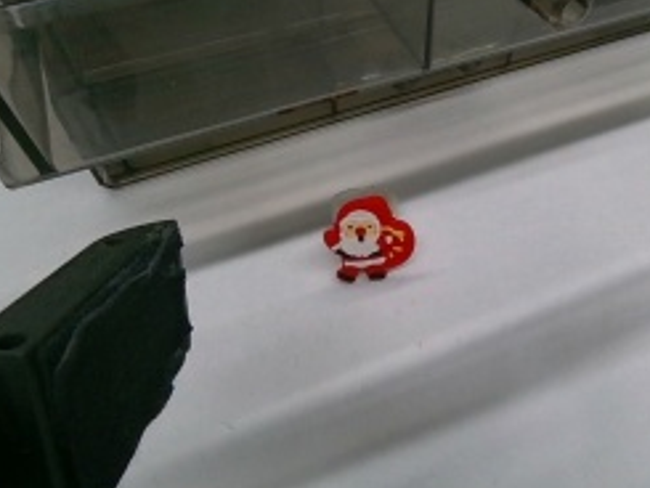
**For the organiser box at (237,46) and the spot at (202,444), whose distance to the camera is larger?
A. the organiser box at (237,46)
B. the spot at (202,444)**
B.

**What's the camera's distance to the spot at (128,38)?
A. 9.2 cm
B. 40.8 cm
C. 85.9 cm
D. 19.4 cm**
A.

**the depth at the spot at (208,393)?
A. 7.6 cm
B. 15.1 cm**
B.

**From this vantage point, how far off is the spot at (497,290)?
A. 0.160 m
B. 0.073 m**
A.

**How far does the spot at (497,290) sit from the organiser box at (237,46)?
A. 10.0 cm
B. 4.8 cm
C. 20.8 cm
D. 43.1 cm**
A.

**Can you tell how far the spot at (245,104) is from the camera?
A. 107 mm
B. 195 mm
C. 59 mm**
A.

